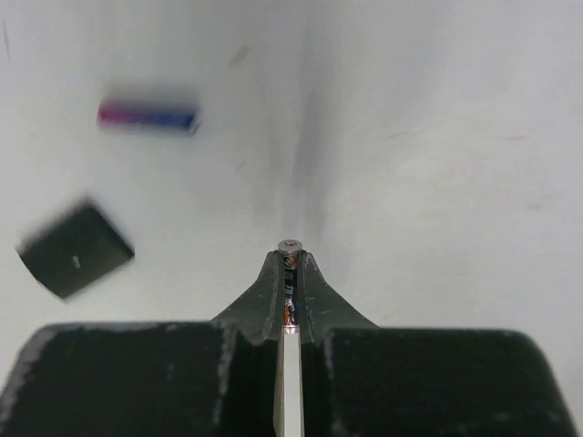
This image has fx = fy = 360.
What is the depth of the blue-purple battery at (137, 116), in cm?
16.2
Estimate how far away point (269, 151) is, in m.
0.159
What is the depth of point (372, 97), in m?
0.146
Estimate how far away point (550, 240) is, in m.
0.160
